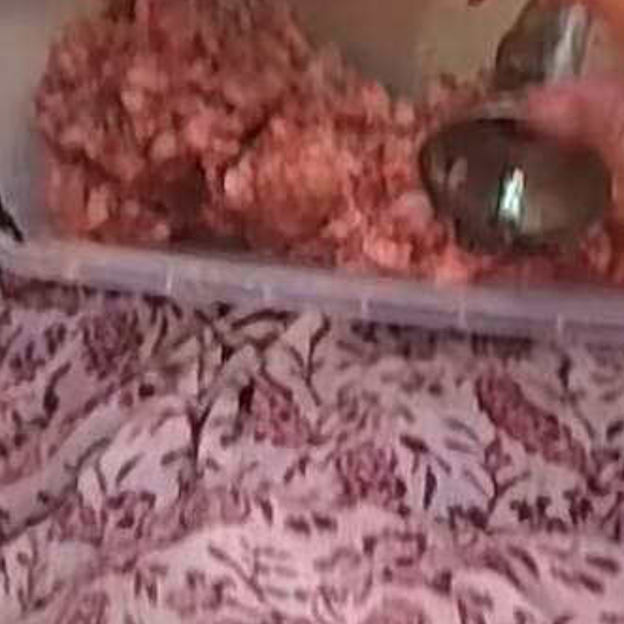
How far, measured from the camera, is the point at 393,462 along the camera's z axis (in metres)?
0.357

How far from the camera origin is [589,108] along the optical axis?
0.317 meters

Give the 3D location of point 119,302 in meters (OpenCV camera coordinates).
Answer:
(-0.060, -0.003, 0.410)

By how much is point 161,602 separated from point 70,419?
12.8 cm

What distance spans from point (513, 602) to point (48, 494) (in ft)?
0.528

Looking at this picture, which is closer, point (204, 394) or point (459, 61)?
point (204, 394)

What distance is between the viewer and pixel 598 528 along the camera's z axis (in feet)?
1.152

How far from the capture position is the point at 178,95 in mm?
376

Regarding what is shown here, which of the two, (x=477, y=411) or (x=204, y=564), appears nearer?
(x=204, y=564)

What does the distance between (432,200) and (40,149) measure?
0.120m

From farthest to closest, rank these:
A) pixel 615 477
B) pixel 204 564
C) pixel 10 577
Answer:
pixel 10 577, pixel 615 477, pixel 204 564

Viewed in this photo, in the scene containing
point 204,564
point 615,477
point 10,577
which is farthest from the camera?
point 10,577

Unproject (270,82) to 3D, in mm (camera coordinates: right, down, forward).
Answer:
(-12, -68, 378)

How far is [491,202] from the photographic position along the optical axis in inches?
15.10

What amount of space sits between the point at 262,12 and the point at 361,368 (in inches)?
4.51

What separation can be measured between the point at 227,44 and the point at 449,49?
83 mm

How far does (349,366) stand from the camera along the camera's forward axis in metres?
0.389

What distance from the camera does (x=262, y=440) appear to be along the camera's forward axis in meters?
0.363

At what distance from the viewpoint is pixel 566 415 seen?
0.368 meters

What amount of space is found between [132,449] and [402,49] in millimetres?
161

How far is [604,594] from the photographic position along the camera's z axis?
319 mm

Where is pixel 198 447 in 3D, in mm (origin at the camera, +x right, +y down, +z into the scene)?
(-32, 38, 369)
